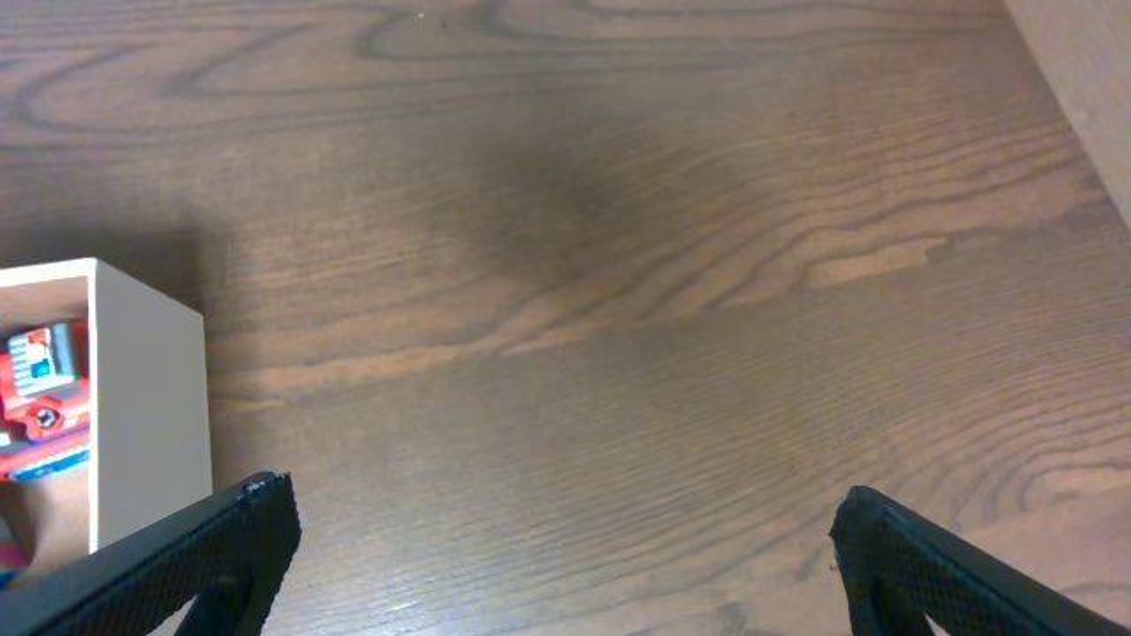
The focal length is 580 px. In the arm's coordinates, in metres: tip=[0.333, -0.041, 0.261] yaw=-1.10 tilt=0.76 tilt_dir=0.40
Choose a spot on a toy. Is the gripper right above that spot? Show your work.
Toy: pixel (45, 382)
Spot straight below the gripper: (531, 515)
Gap right in the picture ~ -0.233 m
Gap up in the picture ~ 0.057 m
Picture right, in the arm's axes = (cos(yaw), sin(yaw)) = (cos(-1.10), sin(-1.10)) = (0.454, -0.891)
Picture up, in the arm's axes = (-sin(yaw), cos(yaw)) = (0.891, 0.454)
Move = gap right * picture right + gap up * picture up = -0.233 * (0.454, -0.891) + 0.057 * (0.891, 0.454) = (-0.055, 0.233) m
Target = tip + move = (0.333, -0.041) + (-0.055, 0.233) = (0.278, 0.192) m
Distance to move = sqrt((-0.055)**2 + 0.233**2) = 0.239 m
Lined up (within 0.02 m)? 0.239 >= 0.02, so no
